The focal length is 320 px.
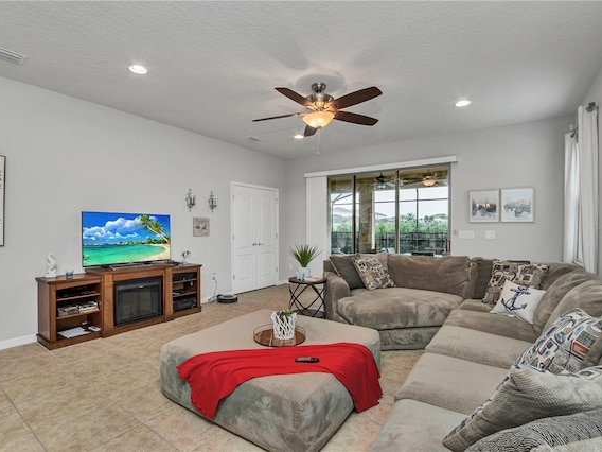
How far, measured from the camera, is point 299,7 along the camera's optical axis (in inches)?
88.6

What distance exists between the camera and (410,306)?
131 inches

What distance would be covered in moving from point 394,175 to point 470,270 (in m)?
2.67

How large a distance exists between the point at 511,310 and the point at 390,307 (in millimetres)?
1060

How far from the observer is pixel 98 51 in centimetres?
276

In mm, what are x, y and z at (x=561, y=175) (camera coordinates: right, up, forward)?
(3717, 722, 4604)

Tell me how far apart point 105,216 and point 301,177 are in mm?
4107

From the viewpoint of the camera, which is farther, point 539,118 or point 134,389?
point 539,118

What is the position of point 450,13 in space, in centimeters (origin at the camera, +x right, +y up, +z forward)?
(109, 155, 232)

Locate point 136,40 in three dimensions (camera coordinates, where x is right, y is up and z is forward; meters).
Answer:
(-1.38, 1.54, 2.61)

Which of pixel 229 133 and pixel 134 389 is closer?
pixel 134 389

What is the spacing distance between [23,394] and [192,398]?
56.9 inches

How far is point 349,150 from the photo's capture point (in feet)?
21.1

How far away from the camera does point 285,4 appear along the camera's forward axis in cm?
222

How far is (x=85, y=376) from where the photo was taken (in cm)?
266

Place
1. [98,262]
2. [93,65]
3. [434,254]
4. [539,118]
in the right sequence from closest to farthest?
[93,65], [98,262], [539,118], [434,254]

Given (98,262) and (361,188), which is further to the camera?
(361,188)

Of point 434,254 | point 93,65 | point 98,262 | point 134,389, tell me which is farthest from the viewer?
point 434,254

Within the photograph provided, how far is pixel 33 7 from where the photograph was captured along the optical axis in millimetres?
2225

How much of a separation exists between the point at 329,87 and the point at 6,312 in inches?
165

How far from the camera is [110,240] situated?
13.1ft

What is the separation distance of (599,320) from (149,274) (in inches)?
166

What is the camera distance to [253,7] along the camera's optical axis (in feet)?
7.38
